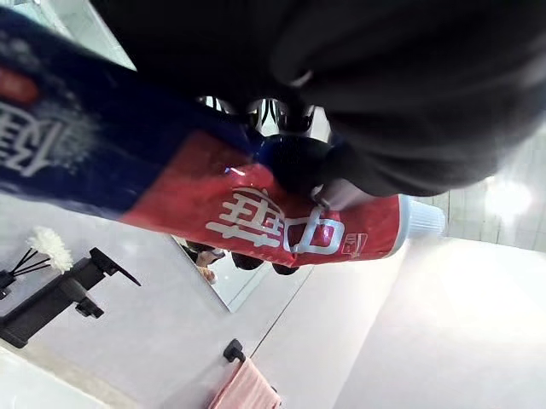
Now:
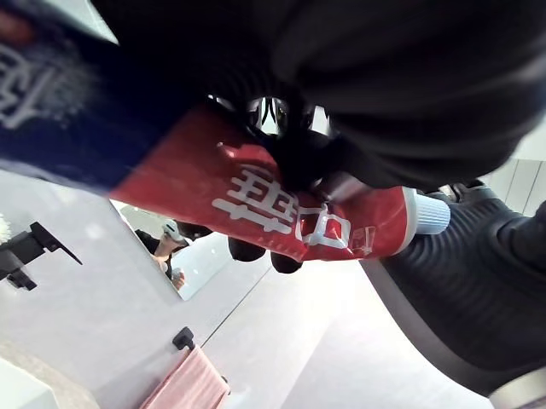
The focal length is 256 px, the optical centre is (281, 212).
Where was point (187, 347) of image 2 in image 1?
[237, 359]
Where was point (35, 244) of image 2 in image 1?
[96, 270]
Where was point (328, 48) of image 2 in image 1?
on the gripper
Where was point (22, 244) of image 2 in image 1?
[84, 270]
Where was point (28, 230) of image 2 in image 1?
[88, 256]
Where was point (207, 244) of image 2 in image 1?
hidden
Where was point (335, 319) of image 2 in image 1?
[376, 320]
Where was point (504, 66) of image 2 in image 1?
on the gripper
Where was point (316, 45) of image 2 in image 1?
on the gripper
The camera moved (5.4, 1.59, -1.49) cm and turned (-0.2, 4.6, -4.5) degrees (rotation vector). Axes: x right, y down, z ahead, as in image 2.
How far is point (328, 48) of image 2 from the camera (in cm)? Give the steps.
In image 1: it moves with the camera, so can't triangulate
Estimated depth ≈ 5.0 cm
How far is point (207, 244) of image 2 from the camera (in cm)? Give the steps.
In image 1: hidden, so can't triangulate
Estimated depth ≈ 73.9 cm
